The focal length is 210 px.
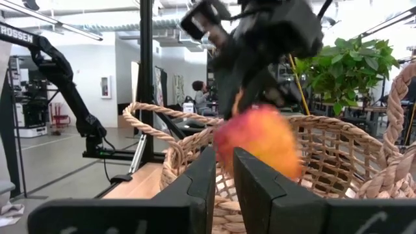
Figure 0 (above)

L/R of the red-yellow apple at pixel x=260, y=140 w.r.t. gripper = right
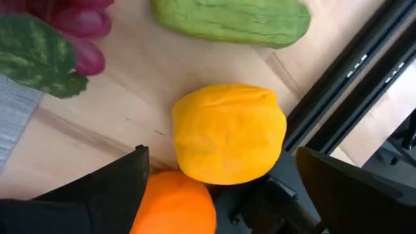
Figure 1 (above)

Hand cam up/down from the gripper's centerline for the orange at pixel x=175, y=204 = down
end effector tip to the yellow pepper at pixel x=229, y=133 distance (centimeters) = 3.4
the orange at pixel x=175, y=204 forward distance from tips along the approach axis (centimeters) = 3.1
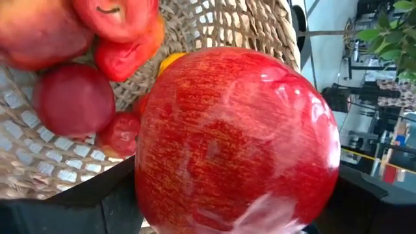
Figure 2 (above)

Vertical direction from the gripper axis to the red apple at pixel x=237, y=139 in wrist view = up
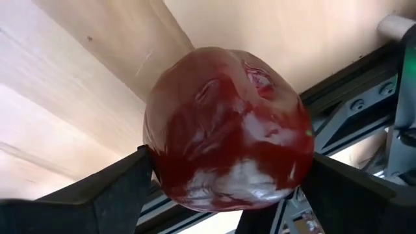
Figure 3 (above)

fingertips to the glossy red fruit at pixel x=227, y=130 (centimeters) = 3.6
